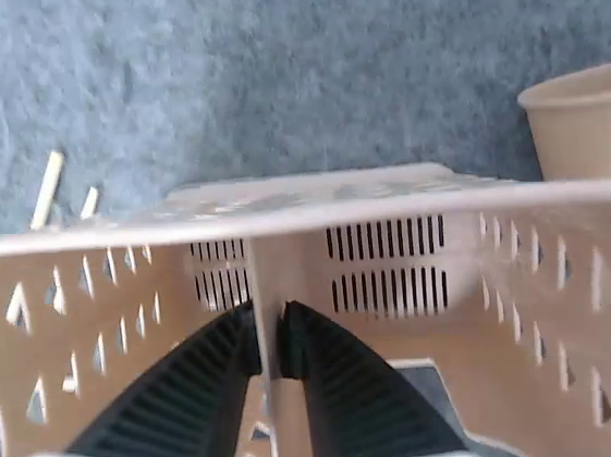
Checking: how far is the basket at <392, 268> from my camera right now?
21.1 cm
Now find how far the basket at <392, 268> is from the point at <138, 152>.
12.8 cm
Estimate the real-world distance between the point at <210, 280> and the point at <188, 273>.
1.0 cm
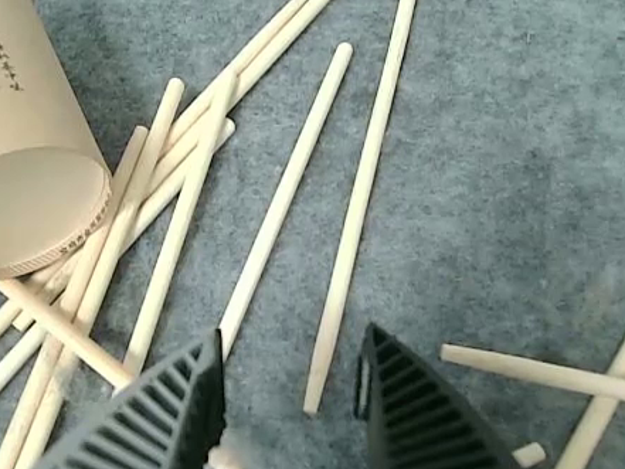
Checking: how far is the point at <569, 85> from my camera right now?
21.7 cm
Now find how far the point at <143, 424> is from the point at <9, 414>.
10.3 cm
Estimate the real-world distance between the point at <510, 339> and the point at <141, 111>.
14.2 cm
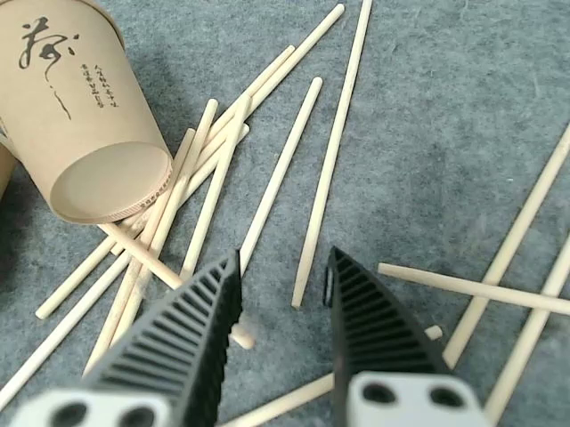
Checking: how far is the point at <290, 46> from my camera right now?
23.4 cm
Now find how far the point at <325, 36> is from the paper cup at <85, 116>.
14.9 cm
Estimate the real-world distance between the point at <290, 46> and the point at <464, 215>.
13.4 cm
